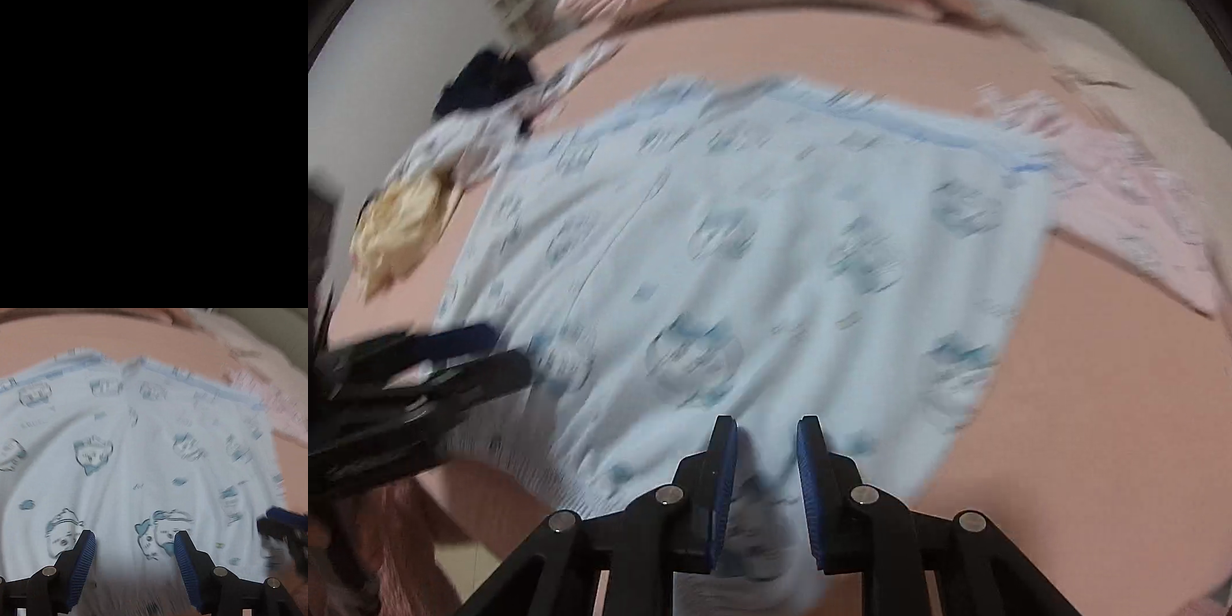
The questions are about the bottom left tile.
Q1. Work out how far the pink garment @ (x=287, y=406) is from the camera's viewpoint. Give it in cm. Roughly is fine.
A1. ~37 centimetres.

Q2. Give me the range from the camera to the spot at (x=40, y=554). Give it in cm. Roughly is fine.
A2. ~11 centimetres.

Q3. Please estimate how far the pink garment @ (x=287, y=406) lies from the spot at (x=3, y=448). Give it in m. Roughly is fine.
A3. ~0.54 metres.

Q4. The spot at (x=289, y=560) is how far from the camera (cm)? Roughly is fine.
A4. ~16 centimetres.

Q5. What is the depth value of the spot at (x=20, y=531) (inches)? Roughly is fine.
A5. ~4 inches.

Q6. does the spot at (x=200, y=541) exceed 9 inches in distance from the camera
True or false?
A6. False.

